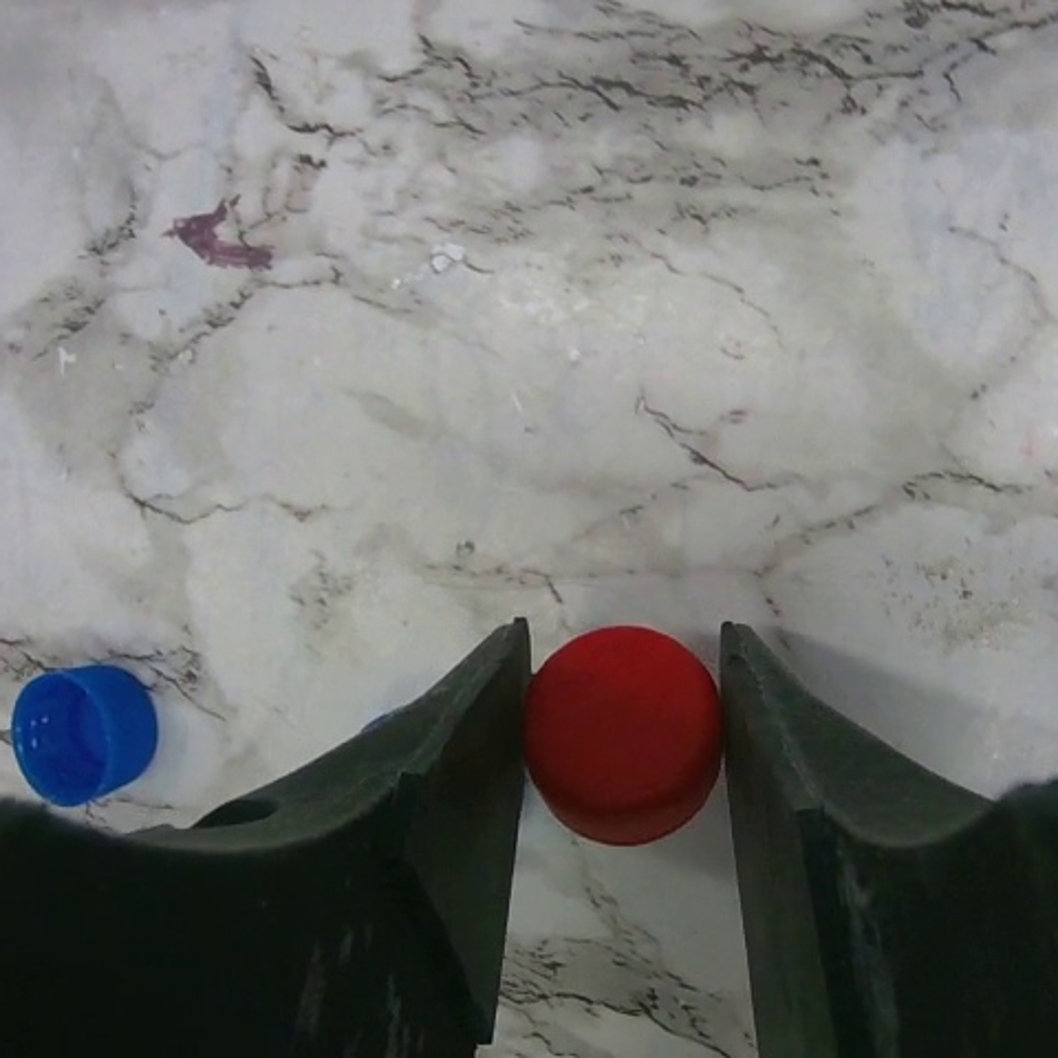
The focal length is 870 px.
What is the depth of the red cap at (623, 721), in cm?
12.4
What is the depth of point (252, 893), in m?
0.05
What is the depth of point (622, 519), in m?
0.16
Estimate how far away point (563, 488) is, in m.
0.17
